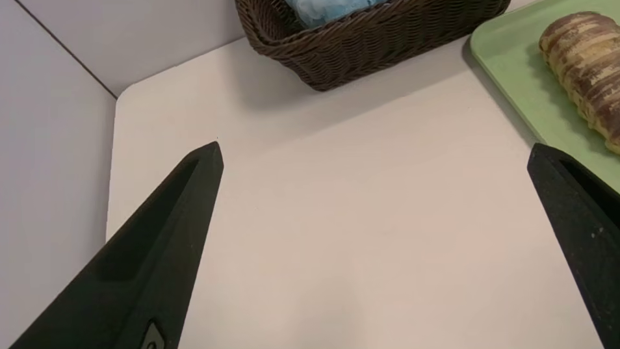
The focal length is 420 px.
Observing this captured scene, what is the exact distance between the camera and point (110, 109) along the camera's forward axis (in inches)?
22.47

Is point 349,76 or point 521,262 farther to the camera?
point 349,76

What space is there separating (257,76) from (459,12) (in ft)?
0.790

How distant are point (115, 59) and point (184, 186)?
1.742 feet

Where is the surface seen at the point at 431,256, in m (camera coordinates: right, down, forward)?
(0.096, 0.064, 0.323)

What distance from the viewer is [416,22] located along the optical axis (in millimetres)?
395

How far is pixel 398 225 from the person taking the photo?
1.136ft

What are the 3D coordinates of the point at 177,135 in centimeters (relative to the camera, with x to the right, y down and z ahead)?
(-15.3, -4.5, 49.7)

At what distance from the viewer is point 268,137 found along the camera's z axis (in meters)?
0.449

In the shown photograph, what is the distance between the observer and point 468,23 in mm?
423

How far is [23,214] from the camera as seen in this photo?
0.377m

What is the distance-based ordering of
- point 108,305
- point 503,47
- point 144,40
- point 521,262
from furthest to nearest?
point 144,40, point 503,47, point 521,262, point 108,305

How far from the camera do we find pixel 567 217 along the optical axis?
0.323 feet

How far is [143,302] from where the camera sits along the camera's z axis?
75 mm

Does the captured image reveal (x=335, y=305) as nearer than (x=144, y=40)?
Yes

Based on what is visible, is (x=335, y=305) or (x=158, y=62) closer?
(x=335, y=305)

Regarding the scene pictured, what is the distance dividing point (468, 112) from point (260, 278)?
0.242m

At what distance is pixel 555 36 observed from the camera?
0.355m

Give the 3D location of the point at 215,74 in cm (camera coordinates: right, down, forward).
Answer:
(-11.8, -12.7, 53.7)

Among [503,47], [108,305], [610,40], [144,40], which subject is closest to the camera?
[108,305]

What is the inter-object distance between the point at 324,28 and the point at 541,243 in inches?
9.70

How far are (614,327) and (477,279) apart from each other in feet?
0.767

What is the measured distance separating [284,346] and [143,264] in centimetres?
26.9
